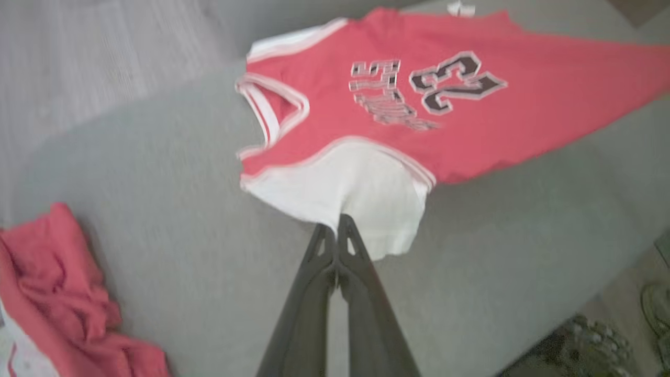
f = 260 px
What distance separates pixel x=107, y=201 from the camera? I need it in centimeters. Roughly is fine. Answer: 29
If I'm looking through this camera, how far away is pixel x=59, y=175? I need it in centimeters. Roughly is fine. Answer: 30
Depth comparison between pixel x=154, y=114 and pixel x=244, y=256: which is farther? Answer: pixel x=154, y=114
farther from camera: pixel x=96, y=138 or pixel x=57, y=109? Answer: pixel x=57, y=109
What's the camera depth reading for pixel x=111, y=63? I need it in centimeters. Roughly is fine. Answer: 77
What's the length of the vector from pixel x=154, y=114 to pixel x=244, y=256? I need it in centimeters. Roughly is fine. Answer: 23
